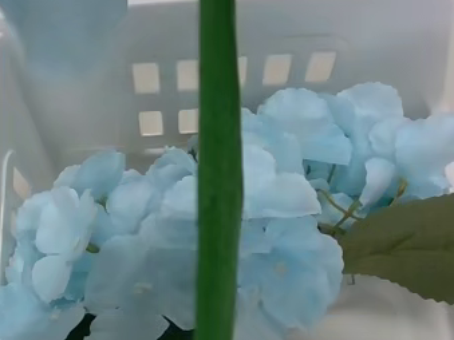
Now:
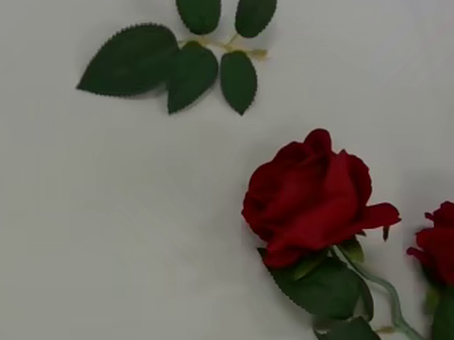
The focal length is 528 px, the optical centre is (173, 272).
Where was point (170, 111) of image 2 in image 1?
out of view
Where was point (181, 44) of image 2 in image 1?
out of view
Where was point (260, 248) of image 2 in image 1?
out of view
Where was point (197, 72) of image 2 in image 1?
out of view
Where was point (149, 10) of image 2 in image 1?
out of view
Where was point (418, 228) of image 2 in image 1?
out of view
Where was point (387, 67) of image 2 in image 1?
out of view
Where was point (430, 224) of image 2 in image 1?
out of view
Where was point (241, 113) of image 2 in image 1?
out of view
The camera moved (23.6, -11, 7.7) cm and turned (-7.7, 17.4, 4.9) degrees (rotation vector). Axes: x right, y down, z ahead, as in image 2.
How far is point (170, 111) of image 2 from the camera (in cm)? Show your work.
Same point in image 1: out of view, so can't triangulate
Estimated depth ≈ 36.3 cm
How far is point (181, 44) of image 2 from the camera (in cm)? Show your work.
Same point in image 1: out of view, so can't triangulate
Estimated depth ≈ 37.7 cm
